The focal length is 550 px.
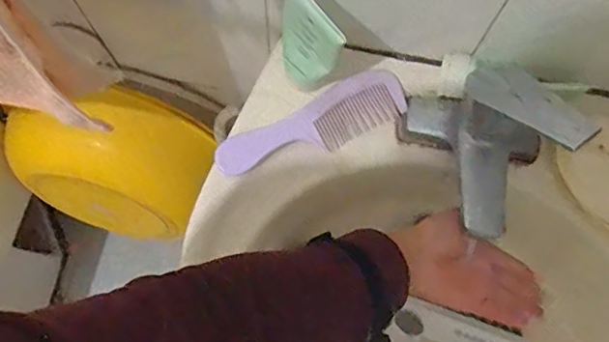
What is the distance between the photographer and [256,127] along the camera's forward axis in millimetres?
520

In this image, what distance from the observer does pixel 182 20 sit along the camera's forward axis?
0.653 metres

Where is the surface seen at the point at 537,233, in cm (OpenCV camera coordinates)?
(24.6, 6.6, 57.5)

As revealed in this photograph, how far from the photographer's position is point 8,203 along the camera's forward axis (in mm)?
948

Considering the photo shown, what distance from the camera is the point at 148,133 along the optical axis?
72.7 centimetres

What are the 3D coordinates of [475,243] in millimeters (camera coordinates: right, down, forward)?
(145, 62, 464)

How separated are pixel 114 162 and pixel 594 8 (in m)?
0.584

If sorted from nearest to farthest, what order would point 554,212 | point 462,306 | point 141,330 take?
point 141,330
point 462,306
point 554,212

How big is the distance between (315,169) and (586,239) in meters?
0.280

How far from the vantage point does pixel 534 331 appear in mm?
559

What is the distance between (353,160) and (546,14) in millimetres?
208

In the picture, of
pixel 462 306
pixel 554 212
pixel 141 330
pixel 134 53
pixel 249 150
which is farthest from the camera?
pixel 134 53

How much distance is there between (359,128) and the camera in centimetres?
52.7

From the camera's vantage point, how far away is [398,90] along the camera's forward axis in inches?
20.84

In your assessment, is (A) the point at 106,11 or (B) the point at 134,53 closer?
(A) the point at 106,11

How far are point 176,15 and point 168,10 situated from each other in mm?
13

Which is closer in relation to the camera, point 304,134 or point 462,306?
point 462,306

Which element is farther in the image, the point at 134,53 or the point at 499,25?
the point at 134,53

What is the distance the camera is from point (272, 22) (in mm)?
526

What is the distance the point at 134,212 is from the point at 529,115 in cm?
54.6

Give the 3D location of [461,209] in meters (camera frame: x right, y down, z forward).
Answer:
(0.131, 0.032, 0.455)

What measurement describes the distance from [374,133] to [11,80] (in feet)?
1.084

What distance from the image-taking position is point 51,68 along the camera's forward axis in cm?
40.2
